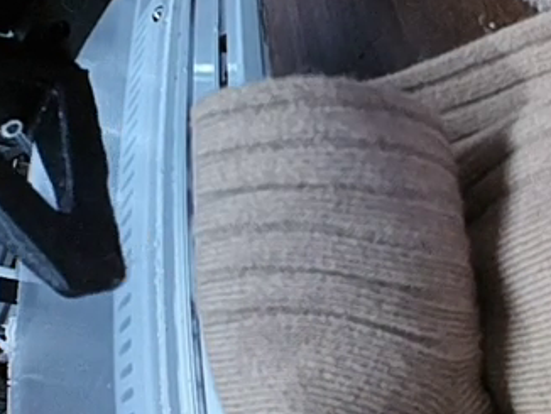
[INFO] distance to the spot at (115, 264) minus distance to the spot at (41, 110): -2.3 cm
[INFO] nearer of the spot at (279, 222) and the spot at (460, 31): the spot at (279, 222)
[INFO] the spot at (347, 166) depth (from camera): 6.8 cm
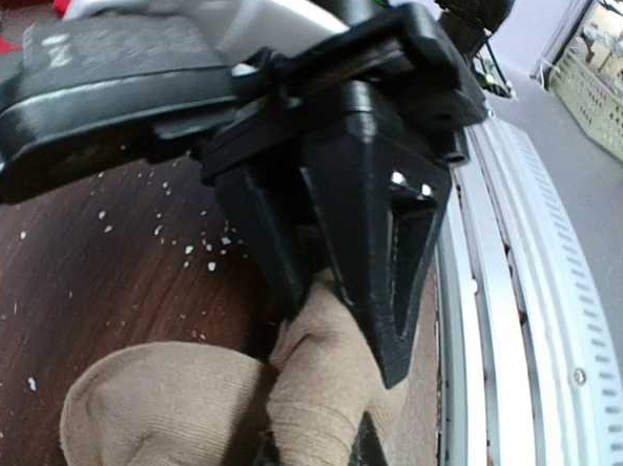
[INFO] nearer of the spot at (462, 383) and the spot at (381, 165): the spot at (381, 165)
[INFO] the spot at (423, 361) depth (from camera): 13.8 cm
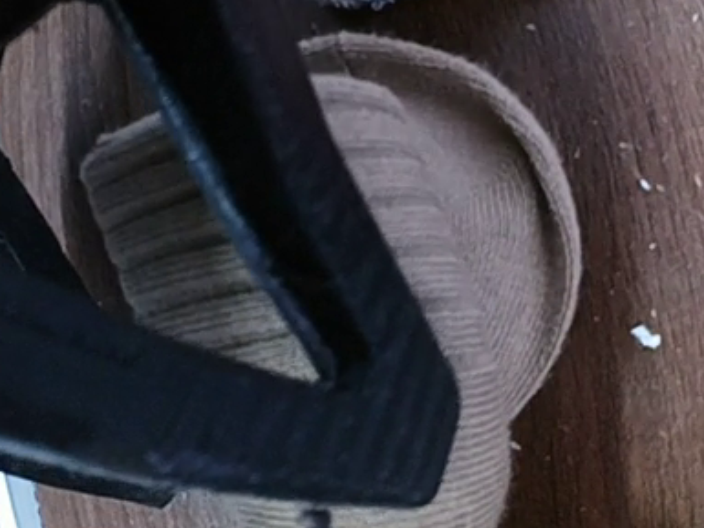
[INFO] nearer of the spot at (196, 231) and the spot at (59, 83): the spot at (196, 231)
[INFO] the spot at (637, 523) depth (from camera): 8.3 cm
